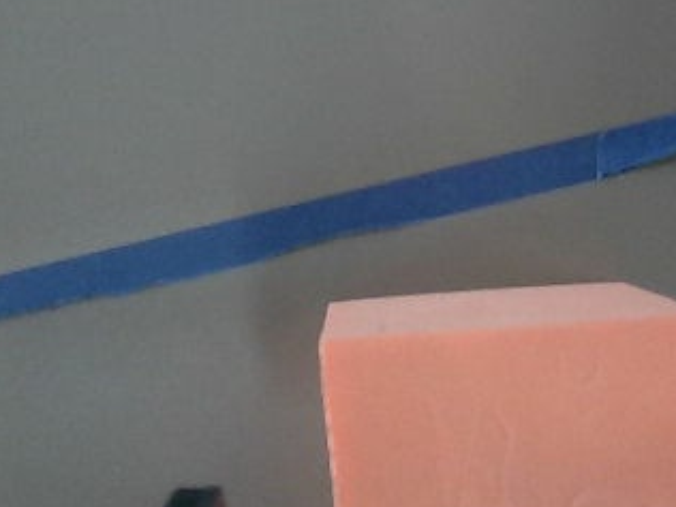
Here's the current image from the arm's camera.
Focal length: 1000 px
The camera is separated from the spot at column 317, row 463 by 216 millimeters.
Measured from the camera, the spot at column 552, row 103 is 209 millimeters away.
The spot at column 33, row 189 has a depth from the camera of 216 millimeters.
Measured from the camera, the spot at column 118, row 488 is 219 millimeters away.
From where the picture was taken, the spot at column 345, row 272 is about 214 millimeters away.
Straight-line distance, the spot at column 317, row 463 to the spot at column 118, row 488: 42 millimeters.
